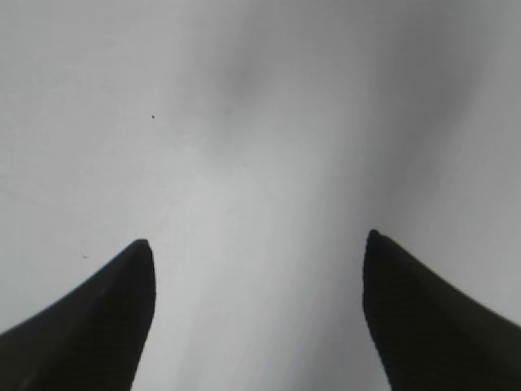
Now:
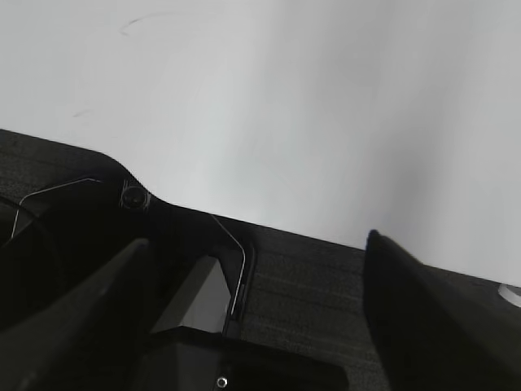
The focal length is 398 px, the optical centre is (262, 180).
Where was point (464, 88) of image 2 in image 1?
out of view
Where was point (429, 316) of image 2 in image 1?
on the gripper
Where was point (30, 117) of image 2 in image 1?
out of view
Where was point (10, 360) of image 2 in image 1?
on the gripper
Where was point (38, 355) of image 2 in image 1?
on the gripper
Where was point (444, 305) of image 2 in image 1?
on the gripper
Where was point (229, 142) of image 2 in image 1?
out of view
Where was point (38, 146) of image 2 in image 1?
out of view
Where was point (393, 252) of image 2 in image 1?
on the gripper
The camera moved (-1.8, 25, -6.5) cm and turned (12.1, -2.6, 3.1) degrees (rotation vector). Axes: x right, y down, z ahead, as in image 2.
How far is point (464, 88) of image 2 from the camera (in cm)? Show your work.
In image 1: out of view, so can't triangulate
Depth by eye ≈ 28.1 cm
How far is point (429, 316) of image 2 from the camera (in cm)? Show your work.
In image 1: it moves with the camera, so can't triangulate
Depth by eye ≈ 8.1 cm
